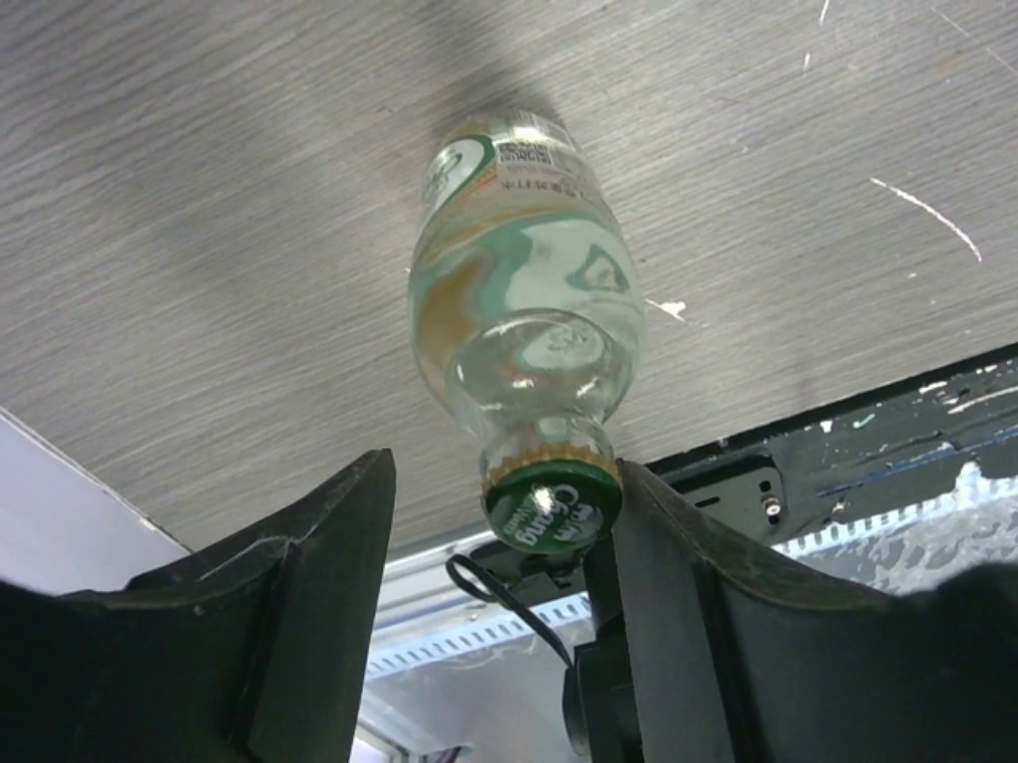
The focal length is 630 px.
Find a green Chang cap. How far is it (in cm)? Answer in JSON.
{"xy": [549, 507], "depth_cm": 11.9}
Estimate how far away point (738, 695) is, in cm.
6.8
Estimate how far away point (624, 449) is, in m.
0.357
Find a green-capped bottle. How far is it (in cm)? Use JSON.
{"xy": [525, 290], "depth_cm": 14.1}
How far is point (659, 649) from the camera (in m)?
0.100
